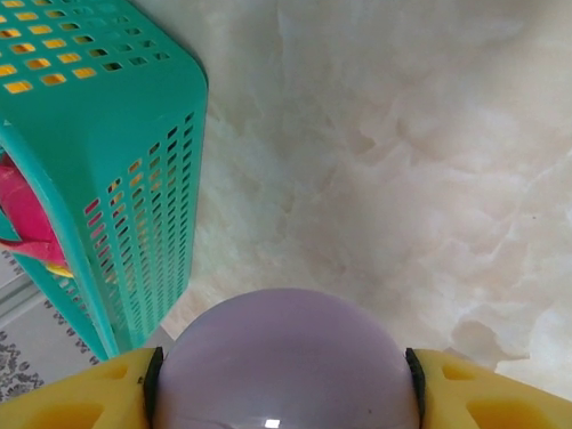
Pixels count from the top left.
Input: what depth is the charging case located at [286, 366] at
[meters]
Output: 0.073m
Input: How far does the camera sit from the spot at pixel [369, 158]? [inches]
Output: 7.3in
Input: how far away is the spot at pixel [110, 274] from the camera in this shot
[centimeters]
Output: 23.0cm
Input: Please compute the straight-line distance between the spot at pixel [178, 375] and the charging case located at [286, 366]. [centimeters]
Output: 1.9cm
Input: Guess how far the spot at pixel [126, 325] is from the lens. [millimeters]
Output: 304mm
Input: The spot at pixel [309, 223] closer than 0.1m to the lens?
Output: no
